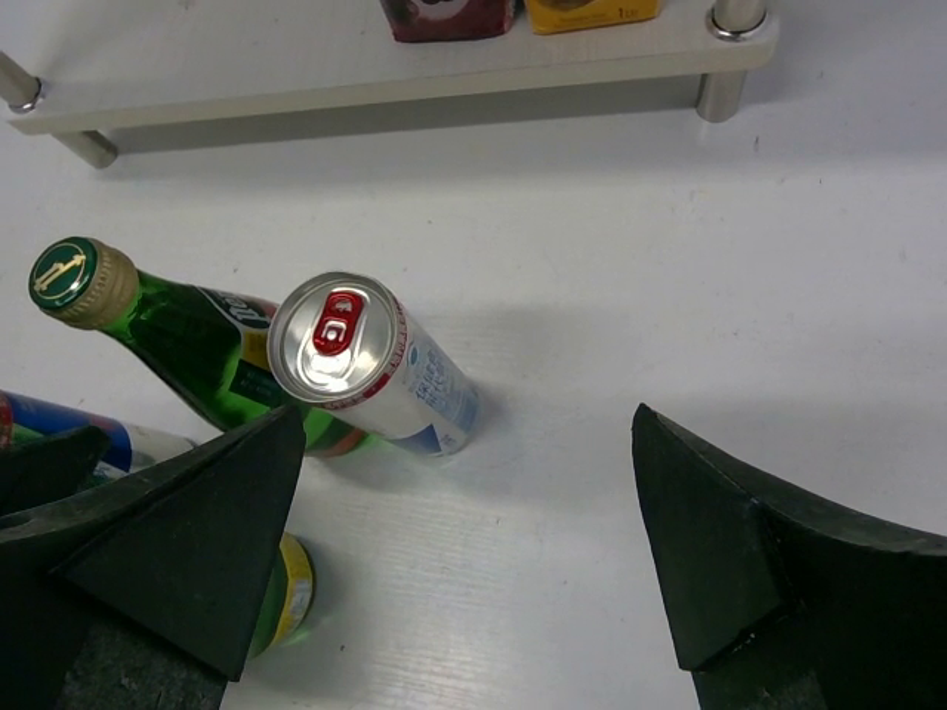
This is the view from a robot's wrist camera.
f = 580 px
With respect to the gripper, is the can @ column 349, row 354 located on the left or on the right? left
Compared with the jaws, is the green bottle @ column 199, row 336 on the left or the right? left
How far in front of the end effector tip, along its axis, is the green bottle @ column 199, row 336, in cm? approx. 5.8 centimetres
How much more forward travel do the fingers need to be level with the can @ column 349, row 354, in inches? approx. 2.0 inches
